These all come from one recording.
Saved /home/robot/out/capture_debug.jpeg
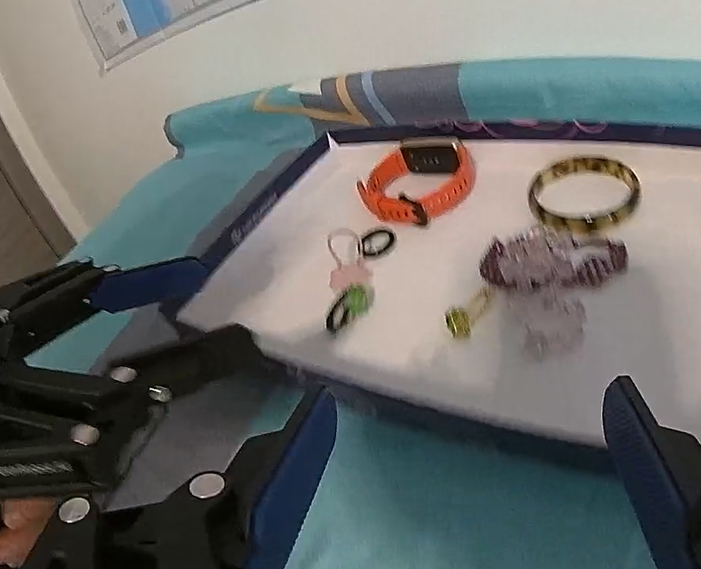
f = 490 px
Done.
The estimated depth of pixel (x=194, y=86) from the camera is 563 millimeters.
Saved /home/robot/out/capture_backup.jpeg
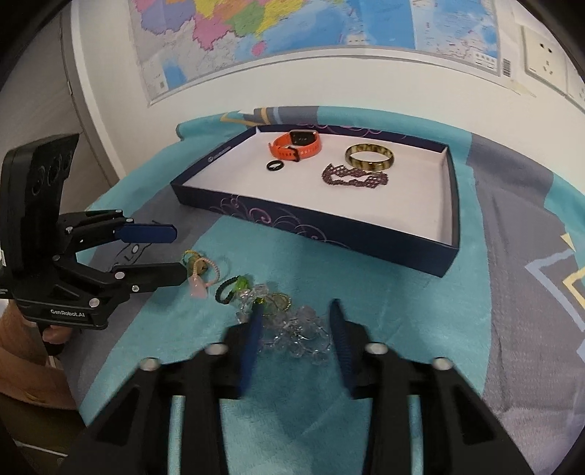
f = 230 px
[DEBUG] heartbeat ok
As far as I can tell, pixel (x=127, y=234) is 160 millimeters from the camera.
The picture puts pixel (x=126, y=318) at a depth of 151 millimeters.
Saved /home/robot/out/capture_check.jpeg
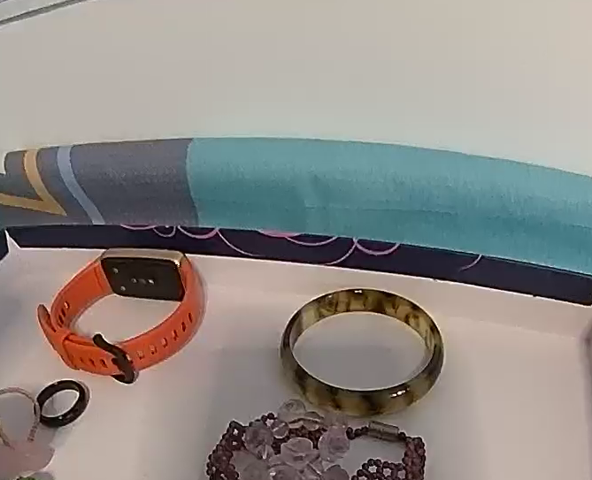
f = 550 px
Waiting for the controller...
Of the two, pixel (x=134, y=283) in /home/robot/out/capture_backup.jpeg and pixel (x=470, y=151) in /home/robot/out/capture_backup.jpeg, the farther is pixel (x=470, y=151) in /home/robot/out/capture_backup.jpeg.
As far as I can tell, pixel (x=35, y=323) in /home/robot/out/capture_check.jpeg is 235 millimeters from the camera.
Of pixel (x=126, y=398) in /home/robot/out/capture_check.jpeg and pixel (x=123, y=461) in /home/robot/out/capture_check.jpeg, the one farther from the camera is pixel (x=126, y=398) in /home/robot/out/capture_check.jpeg.
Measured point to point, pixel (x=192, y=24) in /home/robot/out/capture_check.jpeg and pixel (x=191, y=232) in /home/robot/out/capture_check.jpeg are 122 millimeters apart.
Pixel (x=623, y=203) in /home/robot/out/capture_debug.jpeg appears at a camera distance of 209 millimeters.
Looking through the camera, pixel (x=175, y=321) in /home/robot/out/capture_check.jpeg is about 204 millimeters away.
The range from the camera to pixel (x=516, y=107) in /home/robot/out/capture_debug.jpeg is 318 millimeters.
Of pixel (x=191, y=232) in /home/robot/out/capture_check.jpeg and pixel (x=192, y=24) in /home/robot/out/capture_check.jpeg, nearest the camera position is pixel (x=191, y=232) in /home/robot/out/capture_check.jpeg.
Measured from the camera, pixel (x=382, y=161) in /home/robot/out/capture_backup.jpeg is 224 millimeters away.
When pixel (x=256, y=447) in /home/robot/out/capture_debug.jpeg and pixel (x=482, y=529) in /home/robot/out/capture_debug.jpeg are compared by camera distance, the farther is pixel (x=482, y=529) in /home/robot/out/capture_debug.jpeg.
